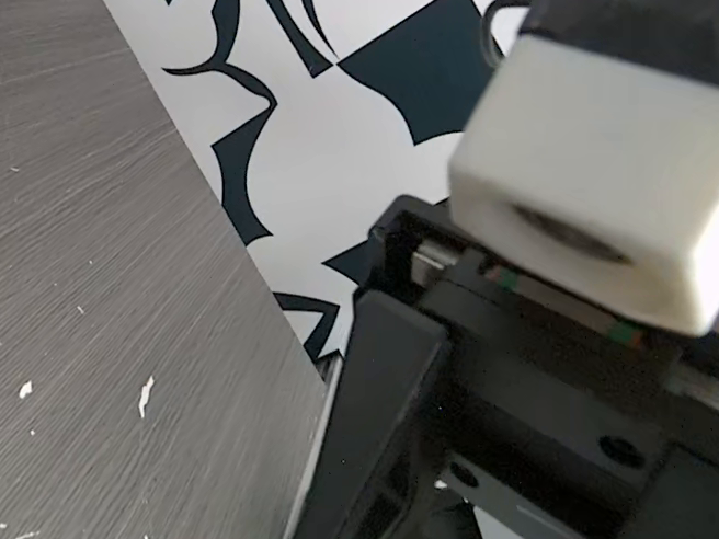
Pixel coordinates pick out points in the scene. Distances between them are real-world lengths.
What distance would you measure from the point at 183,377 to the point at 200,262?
0.13 m

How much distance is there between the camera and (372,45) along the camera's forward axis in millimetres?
742

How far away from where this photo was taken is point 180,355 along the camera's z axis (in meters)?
0.55

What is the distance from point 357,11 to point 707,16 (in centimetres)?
66.9

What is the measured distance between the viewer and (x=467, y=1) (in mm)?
722

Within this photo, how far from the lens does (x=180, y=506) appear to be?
478mm

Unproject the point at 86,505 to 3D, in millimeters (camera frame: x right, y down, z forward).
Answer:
(-152, 123, 397)

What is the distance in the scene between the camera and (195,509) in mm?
493

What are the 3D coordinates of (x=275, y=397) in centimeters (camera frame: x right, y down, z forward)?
(-7.9, 10.4, 67.2)

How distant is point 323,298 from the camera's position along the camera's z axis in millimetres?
833

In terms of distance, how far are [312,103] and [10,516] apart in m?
0.52

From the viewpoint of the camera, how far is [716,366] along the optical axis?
16.4 cm

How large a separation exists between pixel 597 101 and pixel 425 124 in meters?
0.67

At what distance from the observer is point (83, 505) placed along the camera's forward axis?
394 mm

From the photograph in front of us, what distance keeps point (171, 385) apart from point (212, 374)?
0.207 ft

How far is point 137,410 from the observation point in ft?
1.55

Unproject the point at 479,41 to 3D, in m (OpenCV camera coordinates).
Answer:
(0.104, -0.204, 0.732)

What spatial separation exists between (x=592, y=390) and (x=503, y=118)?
73 mm
